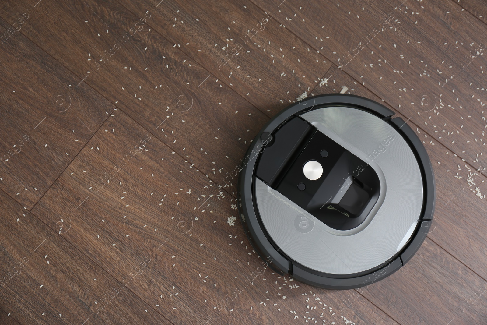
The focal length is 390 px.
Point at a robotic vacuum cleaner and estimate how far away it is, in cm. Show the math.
Location: (337, 192)
Edge pixels: (239, 185), (433, 198)
Size in pixels = √((433 - 239)² + (198 - 185)²) = 194 px
Physical size ≈ 34.8 cm
Distance from the camera = focal length · physical size / size in pixels = 390 · 34.8 / 194 = 70.0 cm
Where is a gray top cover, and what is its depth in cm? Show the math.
Location: (379, 219)
Edge pixels: (306, 266), (397, 131)
Size in pixels = √((397 - 306)² + (266 - 131)²) = 163 px
Physical size ≈ 29.3 cm
Distance from the camera = focal length · physical size / size in pixels = 390 · 29.3 / 163 = 70.1 cm
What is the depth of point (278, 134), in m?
0.698
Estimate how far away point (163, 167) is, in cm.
74.4
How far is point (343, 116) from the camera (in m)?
0.711
